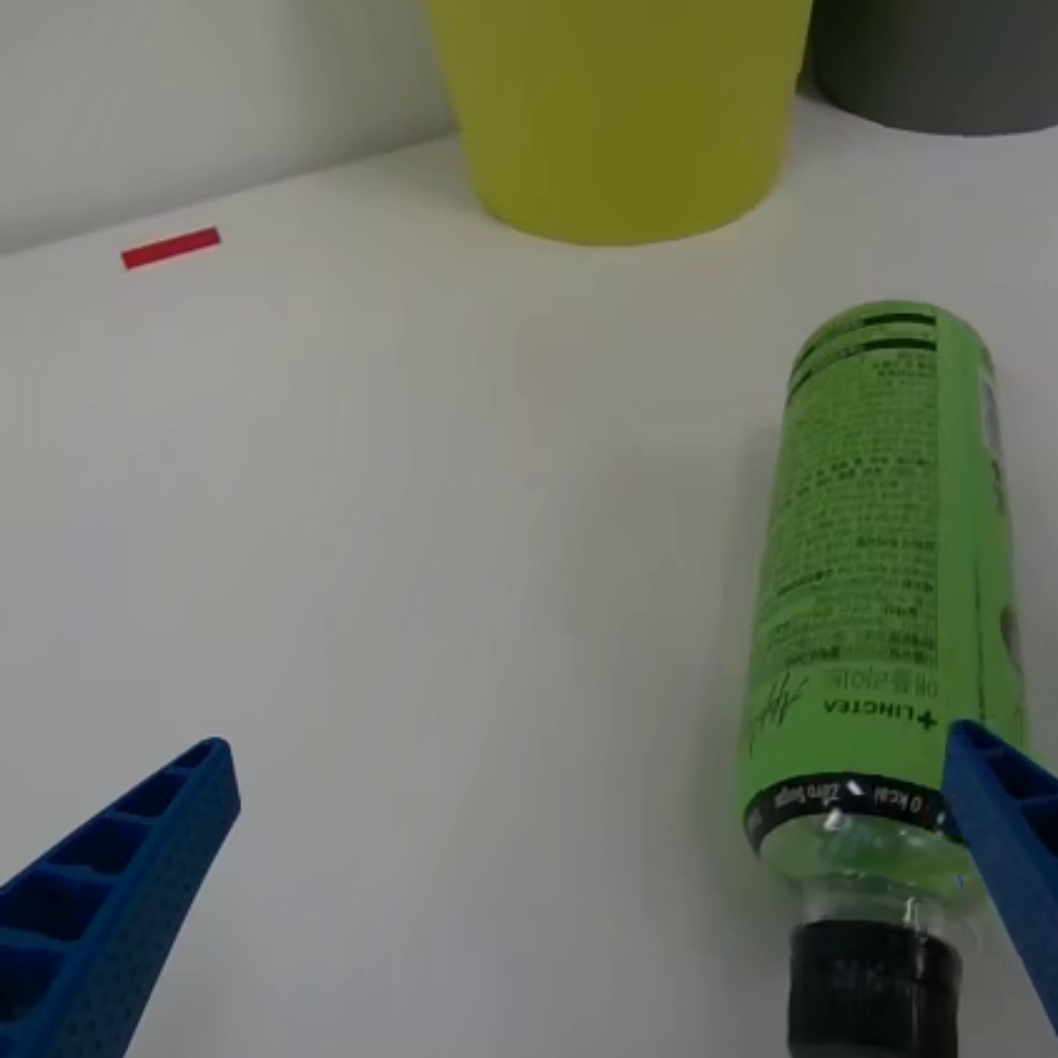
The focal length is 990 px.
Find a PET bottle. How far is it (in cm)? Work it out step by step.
Position in the image: (886, 597)
Edges: (748, 683), (1027, 716)
Apparent size = √((1027 - 748)² + (716 - 683)²) = 281 px
Physical size ≈ 5.9 cm
Distance from the camera = focal length · physical size / apparent size = 990 · 5.9 / 281 = 20.8 cm
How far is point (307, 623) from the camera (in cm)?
30.0
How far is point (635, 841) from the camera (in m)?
0.242
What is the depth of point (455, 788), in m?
0.256
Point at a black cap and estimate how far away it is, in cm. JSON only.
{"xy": [876, 994], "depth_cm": 17.5}
